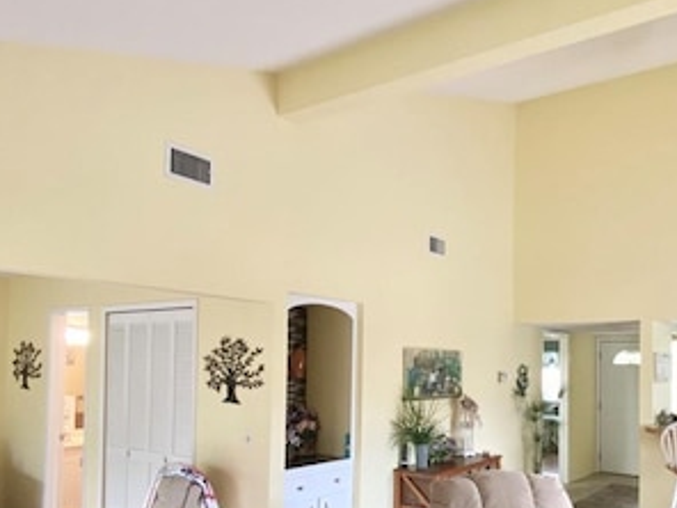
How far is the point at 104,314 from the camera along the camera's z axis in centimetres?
544

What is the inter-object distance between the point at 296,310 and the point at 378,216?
1.13m

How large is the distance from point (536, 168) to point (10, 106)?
468 cm

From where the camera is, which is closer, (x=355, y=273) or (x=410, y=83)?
(x=410, y=83)

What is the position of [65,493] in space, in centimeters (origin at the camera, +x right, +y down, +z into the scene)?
(-261, 240, 641)

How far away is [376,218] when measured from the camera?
4.89 meters

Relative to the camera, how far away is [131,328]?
5181 millimetres

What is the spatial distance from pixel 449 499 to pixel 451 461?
2381 millimetres

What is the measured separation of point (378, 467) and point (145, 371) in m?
1.93

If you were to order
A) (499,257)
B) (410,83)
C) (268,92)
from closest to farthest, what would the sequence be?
(410,83)
(268,92)
(499,257)

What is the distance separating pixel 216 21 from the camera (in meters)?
3.23

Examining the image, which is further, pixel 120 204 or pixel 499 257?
pixel 499 257

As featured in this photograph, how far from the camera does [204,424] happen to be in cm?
439

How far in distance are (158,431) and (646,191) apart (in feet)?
15.2

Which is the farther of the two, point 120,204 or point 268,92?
point 268,92

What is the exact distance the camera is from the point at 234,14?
3156 mm

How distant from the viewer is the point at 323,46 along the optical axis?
3659 mm

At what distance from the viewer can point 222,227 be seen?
390 cm

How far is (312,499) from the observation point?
428 cm

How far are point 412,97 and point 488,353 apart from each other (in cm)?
248

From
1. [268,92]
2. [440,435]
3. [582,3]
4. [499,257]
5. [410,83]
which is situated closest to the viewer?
[582,3]

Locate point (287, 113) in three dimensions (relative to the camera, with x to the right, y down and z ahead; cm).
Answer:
(-26, -84, 414)

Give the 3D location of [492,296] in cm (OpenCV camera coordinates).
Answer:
(159, 43, 604)
